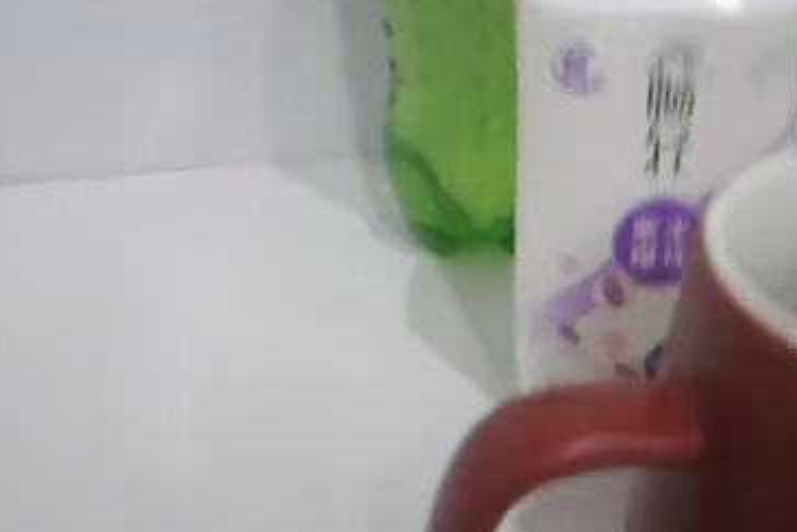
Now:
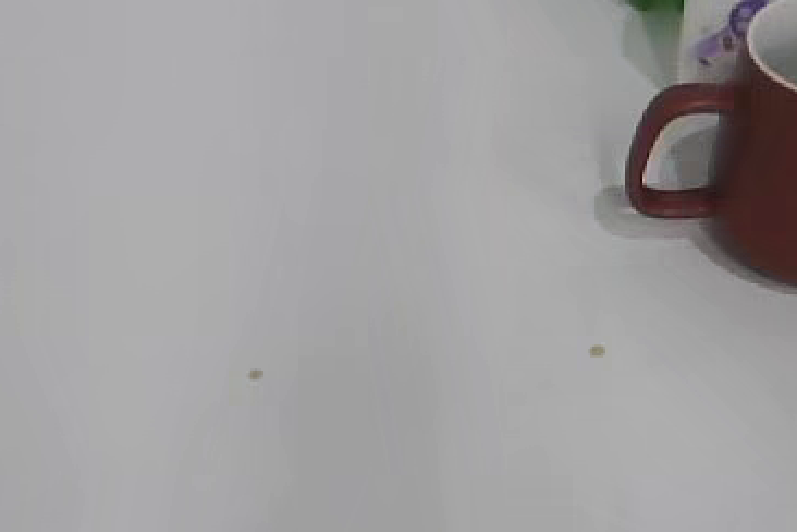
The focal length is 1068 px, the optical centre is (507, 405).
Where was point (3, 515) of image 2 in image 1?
out of view
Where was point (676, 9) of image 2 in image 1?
[501, 245]
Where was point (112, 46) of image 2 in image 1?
out of view
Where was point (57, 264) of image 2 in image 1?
out of view
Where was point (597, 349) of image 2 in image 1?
out of view
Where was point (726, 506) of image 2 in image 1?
out of view
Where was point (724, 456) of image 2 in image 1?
out of view
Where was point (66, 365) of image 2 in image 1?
out of view
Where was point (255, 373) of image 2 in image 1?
out of view
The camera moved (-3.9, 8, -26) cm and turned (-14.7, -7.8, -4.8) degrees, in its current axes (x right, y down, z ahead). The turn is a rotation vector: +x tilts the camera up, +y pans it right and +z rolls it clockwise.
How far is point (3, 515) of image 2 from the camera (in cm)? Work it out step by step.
In image 1: out of view, so can't triangulate
Depth by eye ≈ 34.4 cm
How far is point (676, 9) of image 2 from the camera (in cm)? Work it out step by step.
In image 1: (501, 245)
Lens distortion: small
With the camera's turn undone = (501, 245) rotated by (14.7, 7.8, 4.8) degrees = (680, -50)
Parallax in y = -50 - 9 = -59 px
Pixels from centre = -50 - 405 = -455 px
Depth = (focal length * move down - pixels from centre * move ahead) / parallax = (1068 * 8 - (-455) * (-26)) / (-59) = (8544 - 11830) / (-59) = -3286 / (-59) = 55.7 cm
